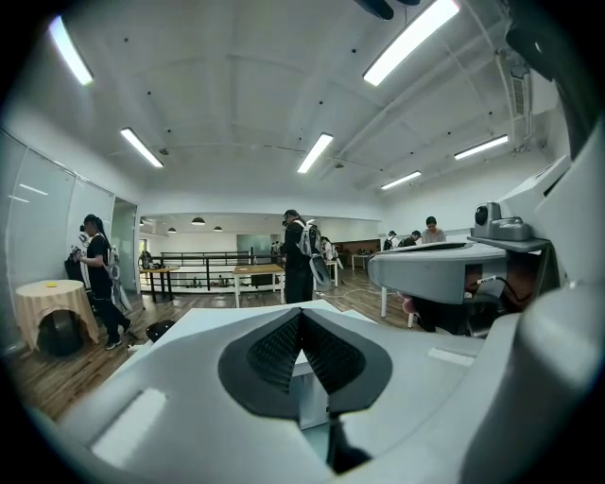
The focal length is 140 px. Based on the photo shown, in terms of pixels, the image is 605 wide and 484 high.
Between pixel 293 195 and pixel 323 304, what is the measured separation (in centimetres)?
396.1

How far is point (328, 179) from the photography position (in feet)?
14.816

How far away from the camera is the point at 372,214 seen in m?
5.077

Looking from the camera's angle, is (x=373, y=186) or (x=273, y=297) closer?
(x=273, y=297)

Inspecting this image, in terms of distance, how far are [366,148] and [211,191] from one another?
13.244 ft

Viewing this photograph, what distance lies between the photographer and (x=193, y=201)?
10.043 feet

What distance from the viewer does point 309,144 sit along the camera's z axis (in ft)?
9.802

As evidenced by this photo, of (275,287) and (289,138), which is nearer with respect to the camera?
(289,138)

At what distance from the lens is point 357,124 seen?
230.7 cm

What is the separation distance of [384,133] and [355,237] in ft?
14.172

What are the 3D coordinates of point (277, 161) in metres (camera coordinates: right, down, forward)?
(-0.700, -2.179, 3.620)

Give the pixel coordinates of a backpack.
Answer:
(305, 240)

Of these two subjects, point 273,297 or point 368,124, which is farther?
point 273,297

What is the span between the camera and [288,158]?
3521 millimetres

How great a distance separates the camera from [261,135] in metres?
2.670

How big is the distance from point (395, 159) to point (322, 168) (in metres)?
2.068

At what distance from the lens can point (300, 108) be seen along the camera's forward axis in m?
2.035

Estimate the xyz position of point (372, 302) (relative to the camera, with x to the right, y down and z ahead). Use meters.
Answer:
(1.432, 1.275, 2.603)
